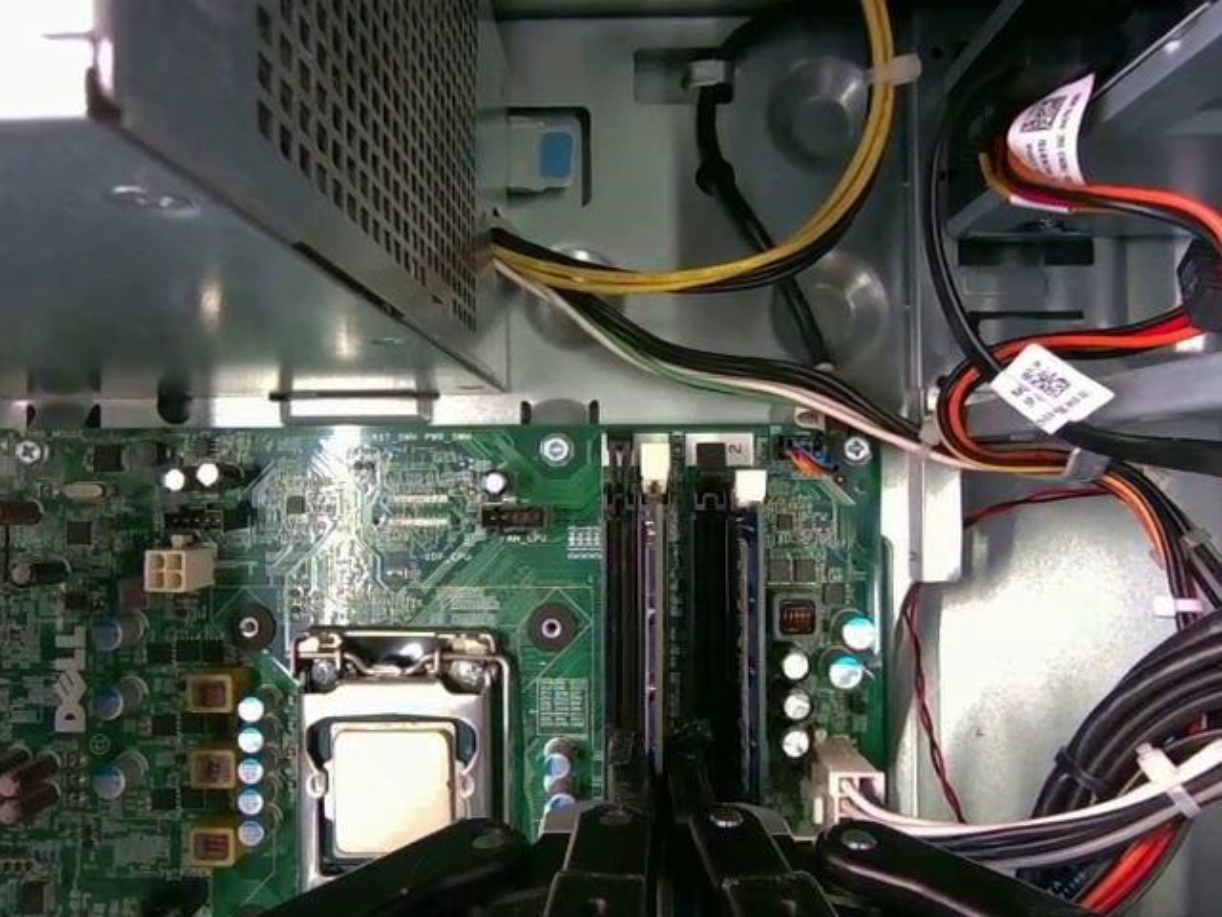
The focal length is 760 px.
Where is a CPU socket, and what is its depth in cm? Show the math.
Pixel: (401, 707)
Endpoints: (300, 758), (504, 751)
Span in the image = √((504 − 300)² + (758 − 751)²) = 204 px
Actual span ≈ 4.8 cm
Depth = focal length × actual span / span in the image = 760 × 4.8 / 204 = 17.9 cm
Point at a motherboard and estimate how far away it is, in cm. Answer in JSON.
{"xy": [294, 650], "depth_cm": 18.1}
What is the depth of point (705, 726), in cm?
17.1
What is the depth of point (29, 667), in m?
0.188
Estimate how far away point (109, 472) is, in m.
0.188
